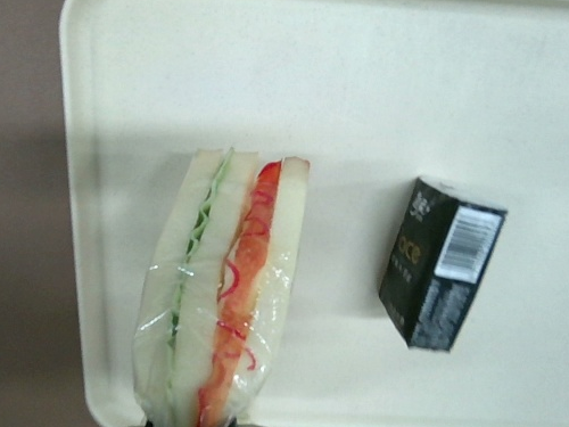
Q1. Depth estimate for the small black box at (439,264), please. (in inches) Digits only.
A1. 8.0

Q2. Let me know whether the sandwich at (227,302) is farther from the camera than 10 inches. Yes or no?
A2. No.

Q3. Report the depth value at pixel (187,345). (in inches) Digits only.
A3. 5.4

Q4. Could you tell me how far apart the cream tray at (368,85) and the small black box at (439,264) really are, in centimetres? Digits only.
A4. 9.7

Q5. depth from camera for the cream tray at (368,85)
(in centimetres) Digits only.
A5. 23.2

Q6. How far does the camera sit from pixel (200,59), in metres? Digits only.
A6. 0.222

